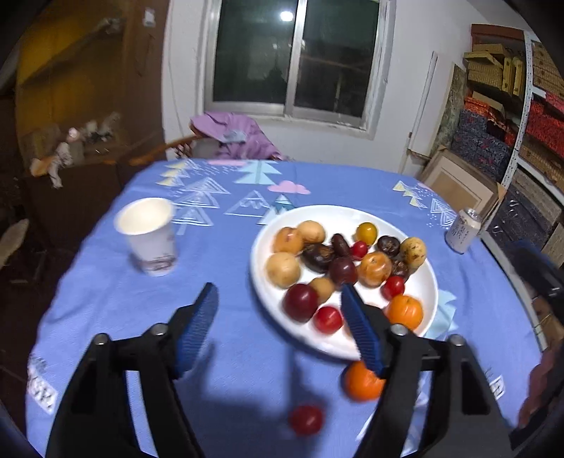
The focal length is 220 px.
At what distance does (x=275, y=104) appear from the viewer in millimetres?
1235

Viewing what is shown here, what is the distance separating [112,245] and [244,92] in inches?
51.61

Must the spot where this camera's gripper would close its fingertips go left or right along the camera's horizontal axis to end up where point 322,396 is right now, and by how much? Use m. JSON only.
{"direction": "right", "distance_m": 0.042}

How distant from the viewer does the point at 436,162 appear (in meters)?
1.185

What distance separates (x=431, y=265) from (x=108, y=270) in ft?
1.712

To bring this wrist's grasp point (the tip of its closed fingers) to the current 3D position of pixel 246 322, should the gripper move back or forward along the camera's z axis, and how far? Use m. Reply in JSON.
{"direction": "forward", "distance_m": 0.090}

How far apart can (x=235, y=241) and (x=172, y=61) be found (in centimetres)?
129.2

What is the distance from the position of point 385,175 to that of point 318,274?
478 mm

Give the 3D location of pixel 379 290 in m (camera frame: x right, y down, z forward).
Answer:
(0.134, 0.078, 0.259)

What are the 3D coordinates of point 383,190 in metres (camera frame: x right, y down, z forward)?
(0.274, -0.109, 0.514)

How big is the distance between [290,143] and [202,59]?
0.807 metres

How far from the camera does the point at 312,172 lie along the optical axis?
1.731 ft

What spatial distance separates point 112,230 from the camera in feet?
0.954

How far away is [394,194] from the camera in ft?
1.646

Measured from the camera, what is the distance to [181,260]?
27.7cm

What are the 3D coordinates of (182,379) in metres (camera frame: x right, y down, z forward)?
(-0.092, 0.142, 0.157)

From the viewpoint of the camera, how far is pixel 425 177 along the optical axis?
1.282 m

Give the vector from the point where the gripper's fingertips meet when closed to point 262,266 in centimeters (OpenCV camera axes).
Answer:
(-1.8, 0.5, 11.6)

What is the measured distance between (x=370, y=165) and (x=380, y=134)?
24.5cm

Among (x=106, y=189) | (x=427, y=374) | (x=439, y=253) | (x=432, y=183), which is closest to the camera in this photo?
(x=427, y=374)

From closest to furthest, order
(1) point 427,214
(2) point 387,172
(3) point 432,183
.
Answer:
(1) point 427,214, (2) point 387,172, (3) point 432,183

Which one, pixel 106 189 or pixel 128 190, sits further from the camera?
pixel 106 189

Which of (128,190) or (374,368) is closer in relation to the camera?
(374,368)

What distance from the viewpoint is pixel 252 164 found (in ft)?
1.714

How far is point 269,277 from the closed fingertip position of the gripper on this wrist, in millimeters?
113

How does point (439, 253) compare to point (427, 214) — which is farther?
point (427, 214)

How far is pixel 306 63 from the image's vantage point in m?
1.059
